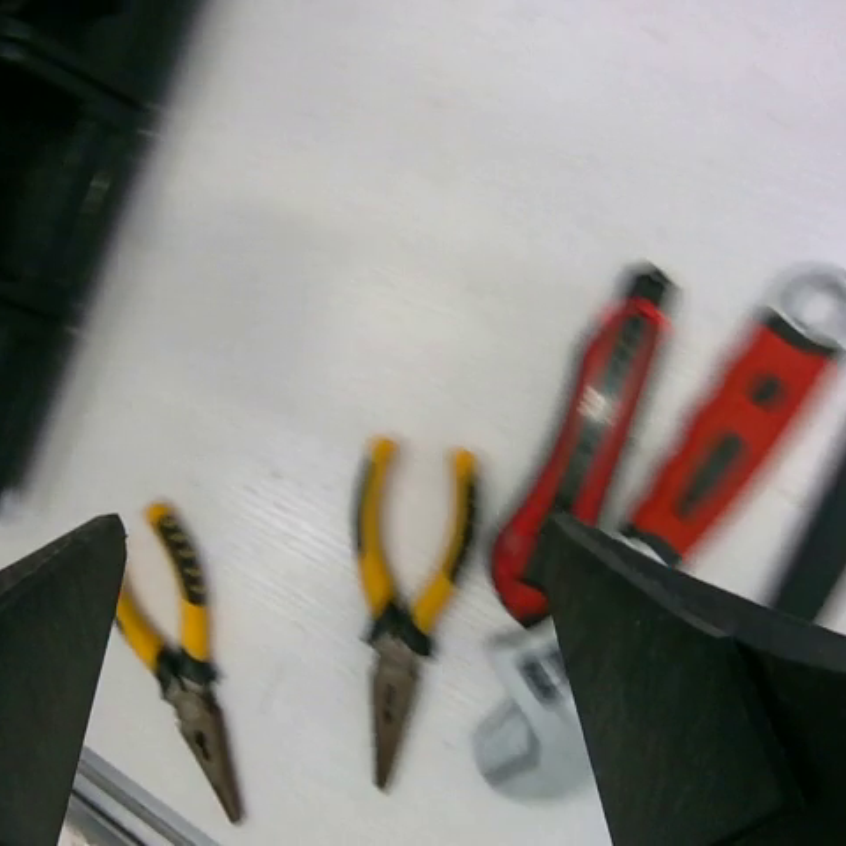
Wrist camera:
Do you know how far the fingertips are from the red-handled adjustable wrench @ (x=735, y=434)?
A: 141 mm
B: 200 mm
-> B
